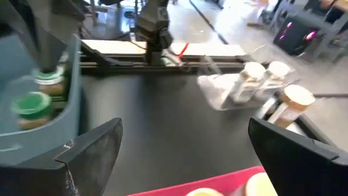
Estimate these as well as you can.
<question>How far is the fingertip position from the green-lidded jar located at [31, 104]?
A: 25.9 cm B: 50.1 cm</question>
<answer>A</answer>
